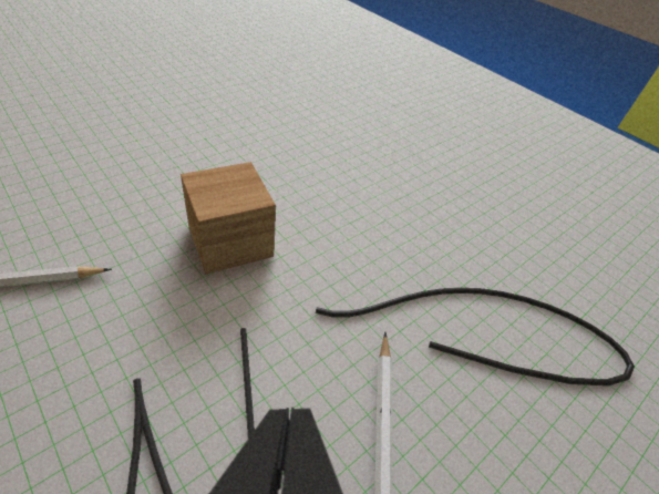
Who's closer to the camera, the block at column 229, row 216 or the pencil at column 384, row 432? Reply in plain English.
The pencil is the nearer one.

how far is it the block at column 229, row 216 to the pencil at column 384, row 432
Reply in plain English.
Best guess: 140 millimeters.

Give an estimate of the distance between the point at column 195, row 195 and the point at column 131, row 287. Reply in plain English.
Somewhere around 68 millimeters.

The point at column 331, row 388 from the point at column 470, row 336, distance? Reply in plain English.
Roughly 93 millimeters.

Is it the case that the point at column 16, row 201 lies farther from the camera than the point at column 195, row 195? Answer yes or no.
Yes

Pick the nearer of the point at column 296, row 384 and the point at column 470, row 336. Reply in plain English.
I'd say the point at column 296, row 384.

